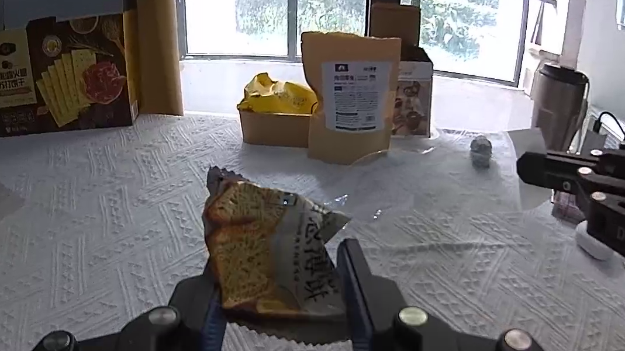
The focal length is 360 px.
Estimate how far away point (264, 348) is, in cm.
24.2
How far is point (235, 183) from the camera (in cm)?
11.5
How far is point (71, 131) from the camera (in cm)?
60.4
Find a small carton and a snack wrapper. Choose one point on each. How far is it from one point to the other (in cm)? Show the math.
Small carton: at (56, 35), depth ≈ 52.4 cm
Snack wrapper: at (270, 261), depth ≈ 10.1 cm
Gap across the image ≈ 47.1 cm
Depth gap = 52.4 − 10.1 = 42.3 cm
Total distance = √(gap across the image² + depth gap²) = √(47.1² + 42.3²) = 63.3 cm
